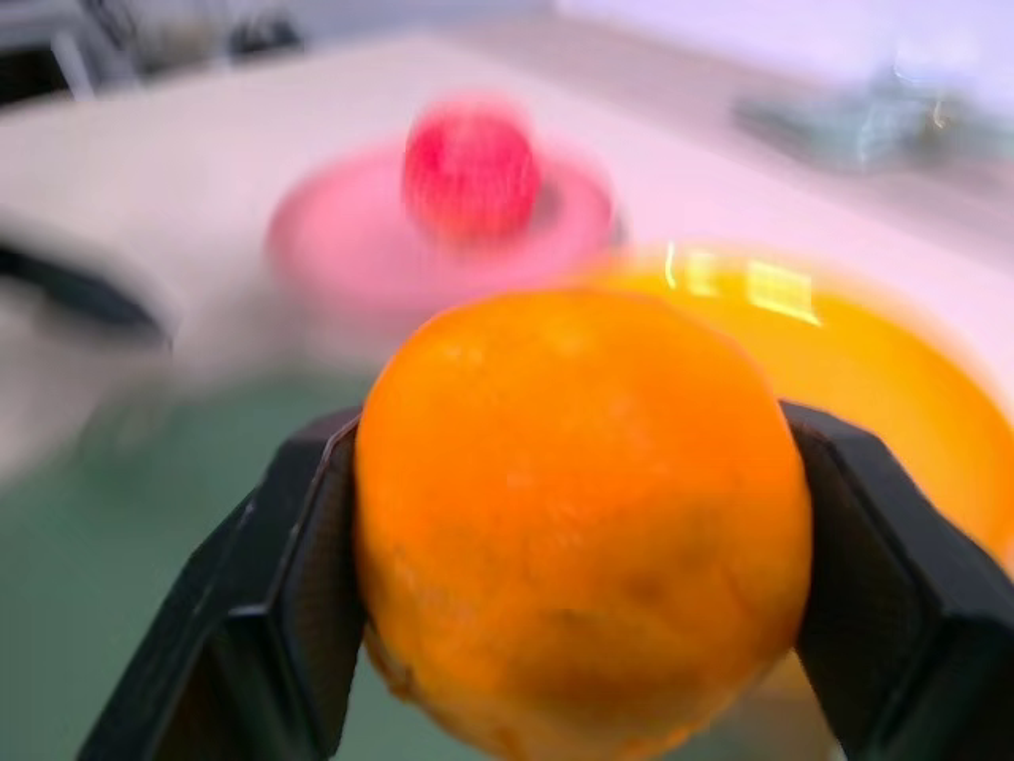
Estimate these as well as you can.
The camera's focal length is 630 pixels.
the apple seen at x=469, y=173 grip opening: 7.4cm
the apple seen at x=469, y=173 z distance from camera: 32.2cm
